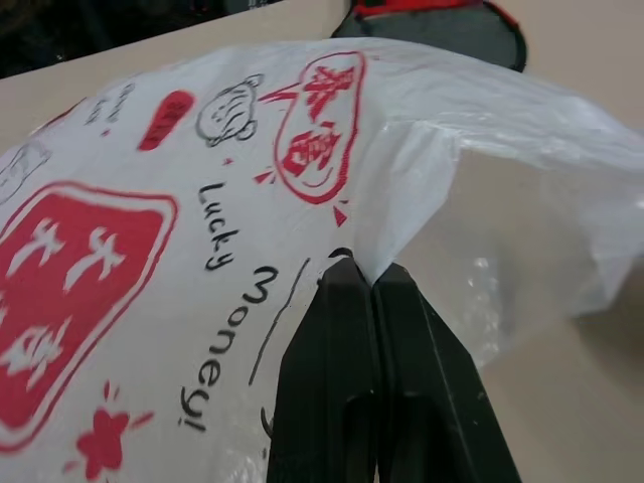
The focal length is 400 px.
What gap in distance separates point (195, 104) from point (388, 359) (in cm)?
17.5

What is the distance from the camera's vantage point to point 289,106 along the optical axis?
16.8 cm

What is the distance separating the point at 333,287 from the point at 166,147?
0.145 m

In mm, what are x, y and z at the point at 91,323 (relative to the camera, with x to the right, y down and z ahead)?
(-89, 31, 152)

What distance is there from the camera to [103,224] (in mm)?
173

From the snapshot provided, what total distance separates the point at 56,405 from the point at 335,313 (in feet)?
0.428

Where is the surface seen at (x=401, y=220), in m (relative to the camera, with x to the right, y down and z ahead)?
(0.018, -0.005, 0.088)

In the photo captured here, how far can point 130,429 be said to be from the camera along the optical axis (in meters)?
0.132

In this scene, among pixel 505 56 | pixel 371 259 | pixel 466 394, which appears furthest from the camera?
pixel 505 56

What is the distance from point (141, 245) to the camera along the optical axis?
0.163 metres

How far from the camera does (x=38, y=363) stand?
0.149 m

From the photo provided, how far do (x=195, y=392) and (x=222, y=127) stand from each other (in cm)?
11.4

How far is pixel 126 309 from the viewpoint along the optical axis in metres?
0.152

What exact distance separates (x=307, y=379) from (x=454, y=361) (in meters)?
0.024

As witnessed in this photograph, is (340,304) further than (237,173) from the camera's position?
No

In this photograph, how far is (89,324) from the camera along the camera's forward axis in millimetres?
152

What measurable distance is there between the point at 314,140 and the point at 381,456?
11.8 centimetres

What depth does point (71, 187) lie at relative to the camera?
18.6cm

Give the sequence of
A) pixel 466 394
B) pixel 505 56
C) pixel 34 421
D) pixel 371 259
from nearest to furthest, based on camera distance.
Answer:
pixel 466 394 < pixel 371 259 < pixel 34 421 < pixel 505 56

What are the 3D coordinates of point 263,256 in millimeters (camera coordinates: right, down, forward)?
(-21, 5, 144)

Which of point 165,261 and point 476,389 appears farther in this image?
point 165,261

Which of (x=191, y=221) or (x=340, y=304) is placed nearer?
(x=340, y=304)

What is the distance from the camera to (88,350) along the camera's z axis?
0.485 ft
